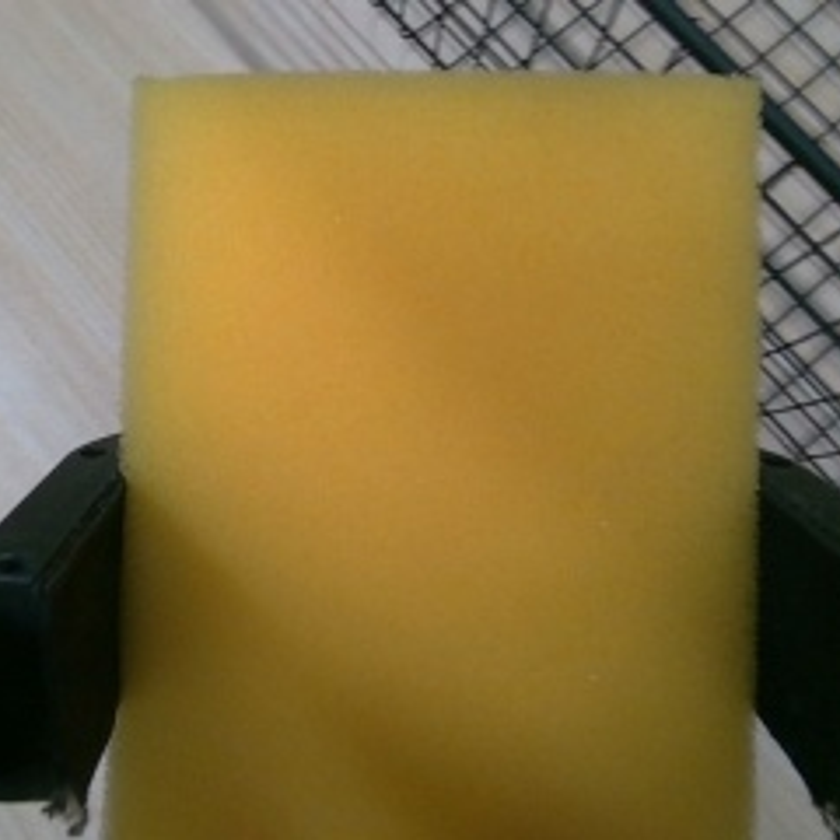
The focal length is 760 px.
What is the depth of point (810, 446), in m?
0.183
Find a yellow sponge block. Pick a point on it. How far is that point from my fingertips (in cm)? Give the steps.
Where the fingertips would meet: at (405, 463), depth ≈ 11.2 cm
Yellow sponge block: at (442, 365), depth ≈ 7.4 cm
Forward = object depth - fingertip depth = 7.4 - 11.2 = -3.8 cm
Right of the fingertips ≈ 0.1 cm
Down from the fingertips ≈ -1.2 cm
Distance = √(forward² + right² + down²) = √((-3.8)² + 0.1² + (-1.2)²) = 4.0 cm
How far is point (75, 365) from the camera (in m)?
0.192
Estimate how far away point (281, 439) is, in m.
0.075
